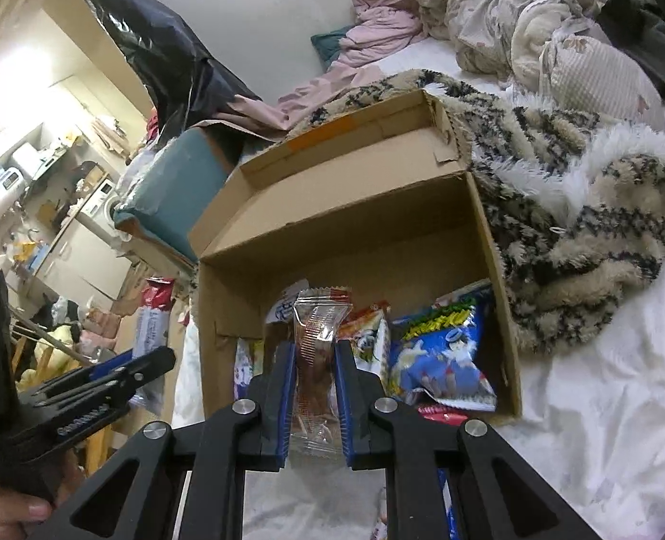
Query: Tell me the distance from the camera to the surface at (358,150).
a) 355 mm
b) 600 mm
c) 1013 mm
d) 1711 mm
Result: a
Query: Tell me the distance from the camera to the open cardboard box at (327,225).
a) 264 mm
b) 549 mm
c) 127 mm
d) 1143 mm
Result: a
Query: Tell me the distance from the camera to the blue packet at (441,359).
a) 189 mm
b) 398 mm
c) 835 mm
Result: a
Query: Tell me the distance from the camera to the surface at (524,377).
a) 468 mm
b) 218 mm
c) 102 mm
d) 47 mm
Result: b
